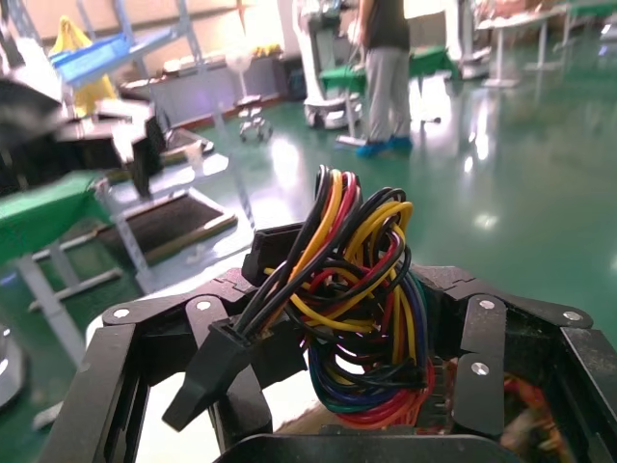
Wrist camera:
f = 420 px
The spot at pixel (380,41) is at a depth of 9.6 ft.
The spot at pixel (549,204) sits 7.5 ft from the camera.
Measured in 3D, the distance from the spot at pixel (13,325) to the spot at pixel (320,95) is 10.6 ft.
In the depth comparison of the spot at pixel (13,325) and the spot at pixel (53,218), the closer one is the spot at pixel (53,218).
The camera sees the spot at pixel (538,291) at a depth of 5.6 ft.
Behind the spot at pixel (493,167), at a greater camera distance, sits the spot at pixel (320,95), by 4.7 ft.
